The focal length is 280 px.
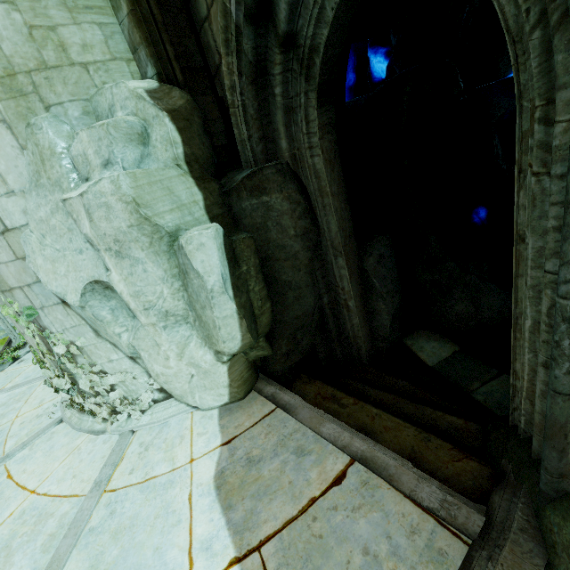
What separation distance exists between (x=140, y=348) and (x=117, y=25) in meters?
4.31

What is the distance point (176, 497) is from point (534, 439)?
3968mm

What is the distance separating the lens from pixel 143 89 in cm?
355

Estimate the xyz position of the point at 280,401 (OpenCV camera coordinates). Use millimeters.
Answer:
(-63, 1838, 4508)

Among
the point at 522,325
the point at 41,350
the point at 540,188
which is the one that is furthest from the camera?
the point at 41,350

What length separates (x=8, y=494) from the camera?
4.47m

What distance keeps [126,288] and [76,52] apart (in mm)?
2902

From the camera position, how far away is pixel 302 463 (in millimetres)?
3539

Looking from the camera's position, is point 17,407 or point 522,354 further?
point 17,407

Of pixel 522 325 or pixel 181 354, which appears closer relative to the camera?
pixel 522 325

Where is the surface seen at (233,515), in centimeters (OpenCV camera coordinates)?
(-58, 261, 323)

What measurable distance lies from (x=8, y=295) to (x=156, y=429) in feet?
10.3

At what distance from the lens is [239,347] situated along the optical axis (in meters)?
4.00

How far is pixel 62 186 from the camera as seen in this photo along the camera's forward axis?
11.6ft

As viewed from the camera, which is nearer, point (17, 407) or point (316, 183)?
point (316, 183)

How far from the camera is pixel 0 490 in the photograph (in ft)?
15.1

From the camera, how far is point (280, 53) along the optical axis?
3.24 meters

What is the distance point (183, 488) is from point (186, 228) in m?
3.36

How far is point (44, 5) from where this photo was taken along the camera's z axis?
3244 mm

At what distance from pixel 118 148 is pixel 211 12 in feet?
6.70

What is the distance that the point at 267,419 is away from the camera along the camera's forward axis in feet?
14.2

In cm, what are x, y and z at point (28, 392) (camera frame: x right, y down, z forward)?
(-660, 277, 735)

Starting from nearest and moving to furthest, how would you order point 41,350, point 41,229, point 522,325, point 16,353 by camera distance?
point 522,325 < point 41,229 < point 41,350 < point 16,353
